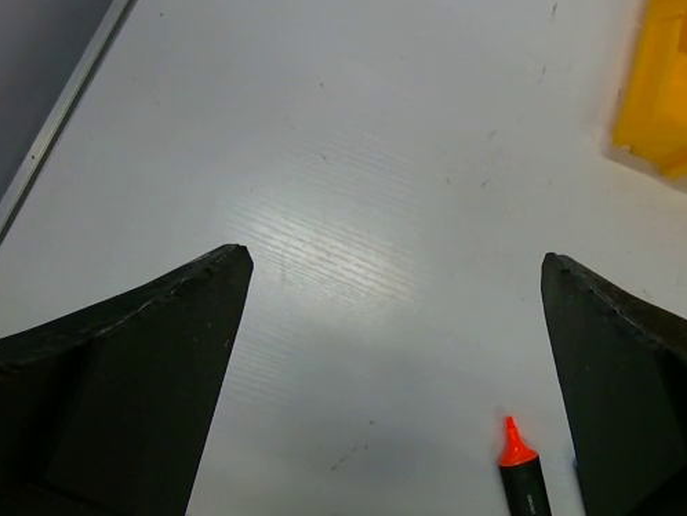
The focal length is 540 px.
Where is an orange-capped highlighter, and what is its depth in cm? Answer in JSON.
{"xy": [519, 461], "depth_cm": 34.8}
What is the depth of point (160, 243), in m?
0.36
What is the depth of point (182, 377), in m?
0.11
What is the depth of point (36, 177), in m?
0.37
